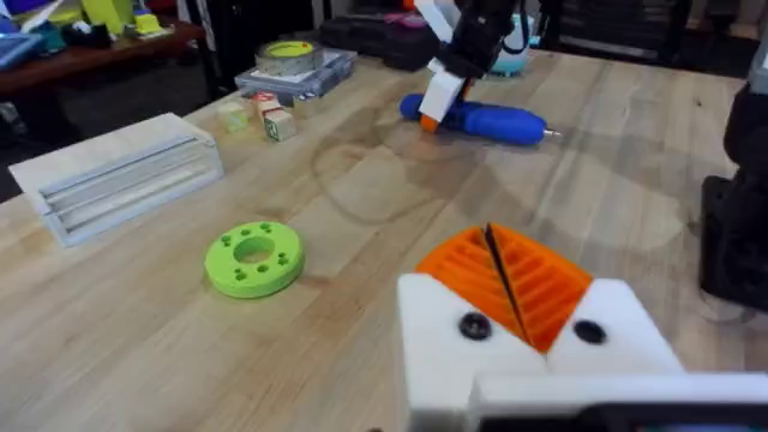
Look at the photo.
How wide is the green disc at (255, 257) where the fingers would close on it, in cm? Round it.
About 9 cm, judging by the image.
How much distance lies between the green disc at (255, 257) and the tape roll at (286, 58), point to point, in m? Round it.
~0.41 m
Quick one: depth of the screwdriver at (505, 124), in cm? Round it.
The screwdriver at (505, 124) sits about 57 cm away.
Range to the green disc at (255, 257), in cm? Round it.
Estimated at 42 cm.
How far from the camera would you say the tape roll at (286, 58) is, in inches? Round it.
Estimated at 27 in.
